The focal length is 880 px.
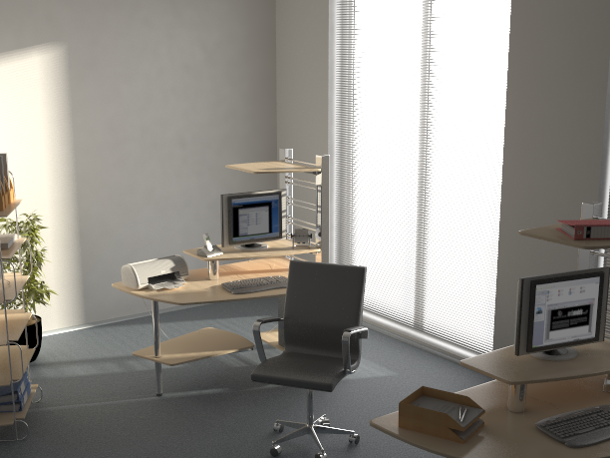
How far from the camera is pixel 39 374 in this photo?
6.43 m

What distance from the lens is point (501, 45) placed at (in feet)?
20.2

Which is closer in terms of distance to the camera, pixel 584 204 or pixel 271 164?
pixel 584 204

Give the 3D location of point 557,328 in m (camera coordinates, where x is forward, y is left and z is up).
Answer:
(4.14, -1.20, -0.47)

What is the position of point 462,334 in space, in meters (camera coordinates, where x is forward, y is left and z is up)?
(6.63, -1.20, -0.80)

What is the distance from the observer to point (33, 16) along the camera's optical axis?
22.4 feet

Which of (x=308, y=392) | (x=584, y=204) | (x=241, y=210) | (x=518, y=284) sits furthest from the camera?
(x=241, y=210)

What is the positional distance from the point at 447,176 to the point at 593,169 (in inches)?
53.5

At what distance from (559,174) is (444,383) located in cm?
169

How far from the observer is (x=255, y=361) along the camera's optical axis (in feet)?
21.9

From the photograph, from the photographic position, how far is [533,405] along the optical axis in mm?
4023

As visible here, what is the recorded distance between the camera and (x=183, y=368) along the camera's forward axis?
21.4ft

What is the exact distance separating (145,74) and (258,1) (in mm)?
1276

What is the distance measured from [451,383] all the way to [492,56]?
2.33 metres

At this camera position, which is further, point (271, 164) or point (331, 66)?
point (331, 66)

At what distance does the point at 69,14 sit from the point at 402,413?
4.62 meters

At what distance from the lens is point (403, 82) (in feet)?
22.5

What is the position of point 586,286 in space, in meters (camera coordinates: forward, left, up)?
(4.16, -1.34, -0.27)

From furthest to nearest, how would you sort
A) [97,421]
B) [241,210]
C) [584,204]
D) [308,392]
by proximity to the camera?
1. [241,210]
2. [97,421]
3. [308,392]
4. [584,204]

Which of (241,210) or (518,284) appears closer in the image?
(518,284)

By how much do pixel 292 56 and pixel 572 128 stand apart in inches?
123

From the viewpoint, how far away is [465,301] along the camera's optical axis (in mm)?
6571

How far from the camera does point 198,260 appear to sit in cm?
802
